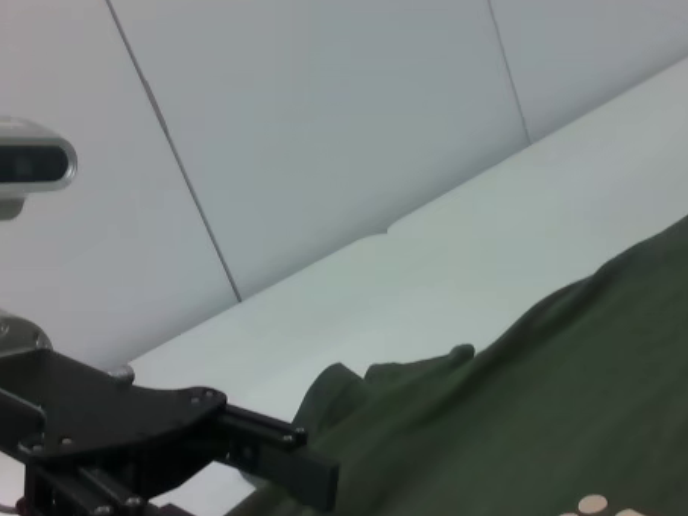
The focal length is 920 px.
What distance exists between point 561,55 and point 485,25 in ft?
0.35

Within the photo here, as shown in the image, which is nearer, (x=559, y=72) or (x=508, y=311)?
(x=508, y=311)

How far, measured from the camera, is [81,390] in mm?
374

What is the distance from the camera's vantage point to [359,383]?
0.62 m

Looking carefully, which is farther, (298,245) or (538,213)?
(298,245)

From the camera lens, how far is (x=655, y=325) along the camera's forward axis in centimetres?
56.2

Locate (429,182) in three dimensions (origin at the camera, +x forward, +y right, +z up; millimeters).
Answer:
(995, 92, 82)

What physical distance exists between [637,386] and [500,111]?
0.56m

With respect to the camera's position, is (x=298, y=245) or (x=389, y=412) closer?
(x=389, y=412)

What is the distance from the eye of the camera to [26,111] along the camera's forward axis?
2.660 ft

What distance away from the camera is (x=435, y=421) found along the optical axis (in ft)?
1.79

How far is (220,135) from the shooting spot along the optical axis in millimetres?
888

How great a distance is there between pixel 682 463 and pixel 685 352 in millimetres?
101

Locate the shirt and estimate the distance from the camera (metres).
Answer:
(626,431), 0.473 metres

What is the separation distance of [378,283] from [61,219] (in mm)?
292

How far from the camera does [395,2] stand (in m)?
0.94

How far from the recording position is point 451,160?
1.00m

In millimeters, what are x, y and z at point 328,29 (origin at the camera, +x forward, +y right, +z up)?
(916, -15, 227)
